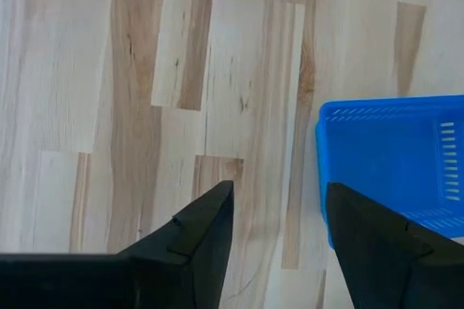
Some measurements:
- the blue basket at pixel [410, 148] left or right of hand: right
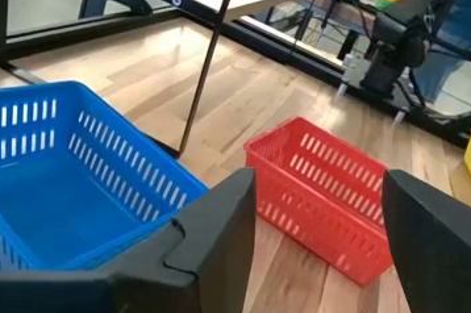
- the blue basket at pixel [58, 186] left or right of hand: left
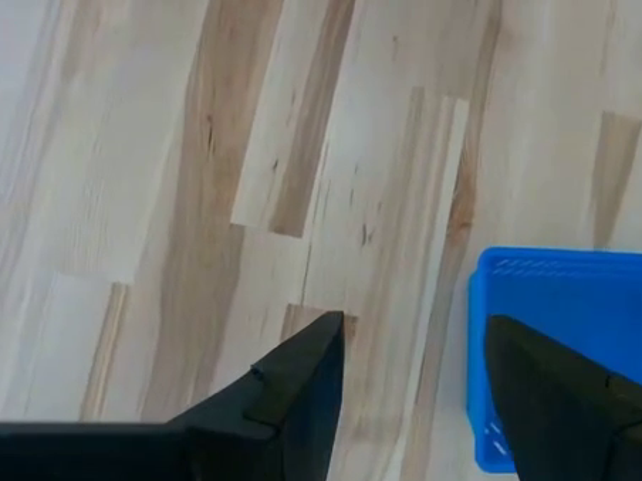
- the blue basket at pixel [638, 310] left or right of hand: right
